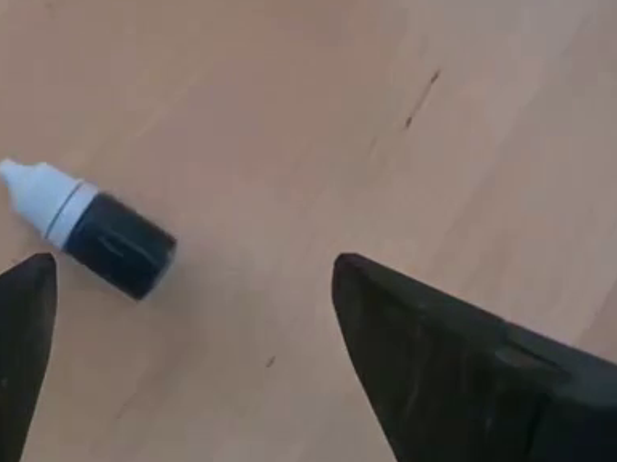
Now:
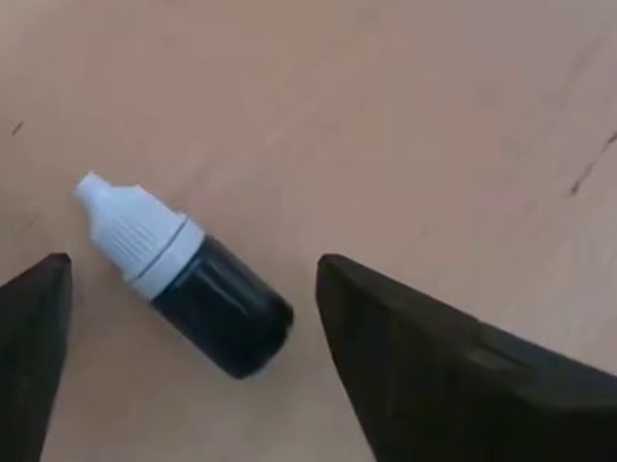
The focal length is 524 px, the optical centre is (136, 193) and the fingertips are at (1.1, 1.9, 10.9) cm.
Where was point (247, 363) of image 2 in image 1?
[143, 286]
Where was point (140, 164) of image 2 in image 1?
[48, 149]
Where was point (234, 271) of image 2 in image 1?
[124, 217]
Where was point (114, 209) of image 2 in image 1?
[25, 183]
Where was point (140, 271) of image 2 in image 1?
[48, 226]
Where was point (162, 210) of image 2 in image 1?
[62, 178]
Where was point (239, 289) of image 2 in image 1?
[129, 229]
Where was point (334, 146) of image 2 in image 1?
[204, 114]
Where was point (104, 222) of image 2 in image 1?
[19, 195]
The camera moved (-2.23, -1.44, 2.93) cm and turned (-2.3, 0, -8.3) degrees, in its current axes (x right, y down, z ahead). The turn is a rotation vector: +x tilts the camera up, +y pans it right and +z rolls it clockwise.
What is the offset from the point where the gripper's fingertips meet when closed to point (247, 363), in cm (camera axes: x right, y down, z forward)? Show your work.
In image 1: (143, 286)
Lens distortion: small
Corrected for the turn = (143, 286) rotated by (2.3, 0, 8.3) degrees = (131, 265)
Disparity in x = 131 − 247 = -116 px
Pixels from centre = 131 − 136 = -5 px
Depth = (focal length × move right − pixels from centre × move ahead) / disparity = (524 × (-2.23) − (-5) × 2.93) / (-116) = (-1168.52 − (-14.65)) / (-116) = -1153.87 / (-116) = 9.9 cm
Right of the camera = (x − centre x) × depth / focal length = (247 − 136) × 9.9 / 524 = 2.1 cm
Down from the camera = (y − centre y) × depth / focal length = (363 − 193) × 9.9 / 524 = 3.2 cm
From the fingertips = (right, down, depth) − fingertips = (2.1, 3.2, 9.9) − (1.1, 1.9, 10.9) = (1.0, 1.3, -1.0) cm
Would the fingertips close on that exact spot? yes
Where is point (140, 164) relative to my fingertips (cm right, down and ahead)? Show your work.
In image 1: (48, 149)
Lens distortion: small
Corrected for the turn = (48, 149) rotated by (2.3, 0, 8.3) degrees = (56, 115)
Disparity in x = 56 − 140 = -84 px
Pixels from centre = 56 − 136 = -80 px
Depth = (focal length × move right − pixels from centre × move ahead) / disparity = (524 × (-2.23) − (-80) × 2.93) / (-84) = (-1168.52 − (-234.4)) / (-84) = -934.12 / (-84) = 11.1 cm
Right of the camera = (x − centre x) × depth / focal length = (140 − 136) × 11.1 / 524 = 0.1 cm
Down from the camera = (y − centre y) × depth / focal length = (164 − 193) × 11.1 / 524 = -0.6 cm
From the fingertips = (right, down, depth) − fingertips = (0.1, -0.6, 11.1) − (1.1, 1.9, 10.9) = (-1.0, -2.5, 0.2) cm
Would the fingertips close on that exact spot? no
